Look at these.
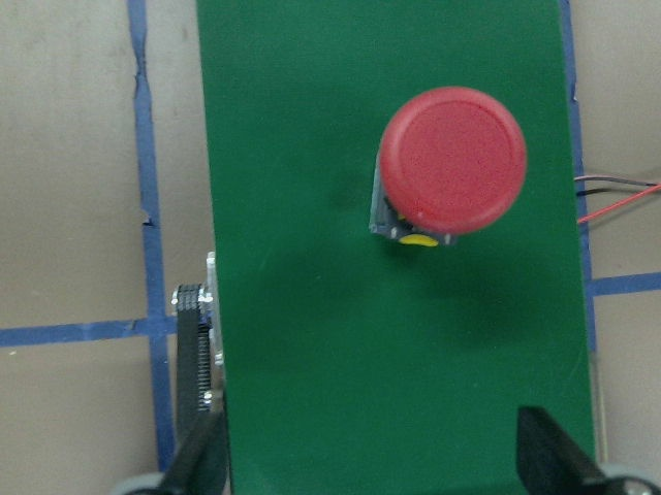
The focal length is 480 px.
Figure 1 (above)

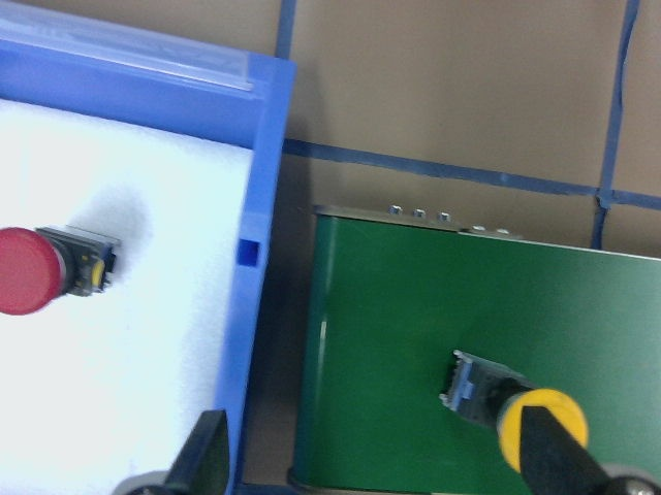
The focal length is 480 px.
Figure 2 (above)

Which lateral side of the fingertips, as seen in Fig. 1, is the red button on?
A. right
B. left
A
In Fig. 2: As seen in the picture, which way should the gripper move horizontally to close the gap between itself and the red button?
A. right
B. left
B
